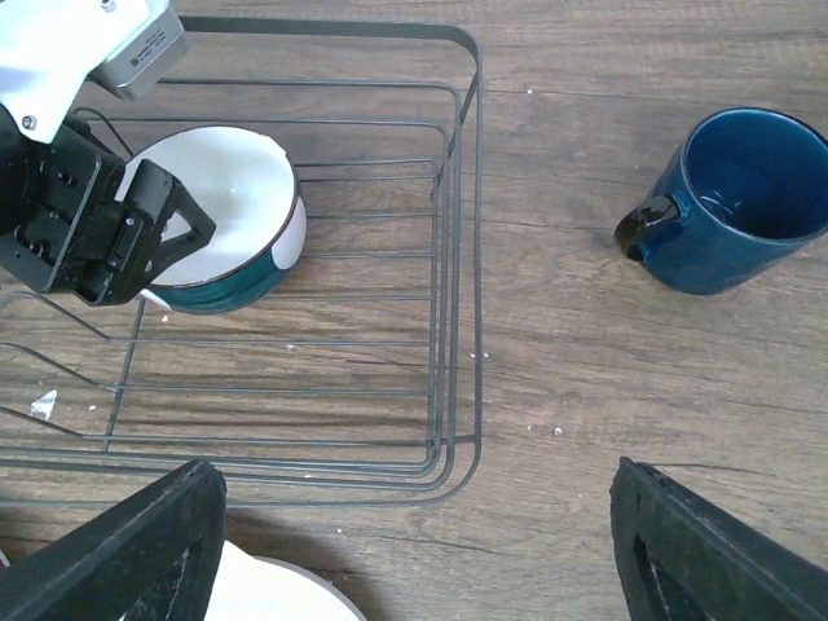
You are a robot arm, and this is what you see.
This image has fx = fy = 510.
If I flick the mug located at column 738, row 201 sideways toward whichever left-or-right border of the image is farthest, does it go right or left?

left

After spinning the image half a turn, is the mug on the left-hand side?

yes

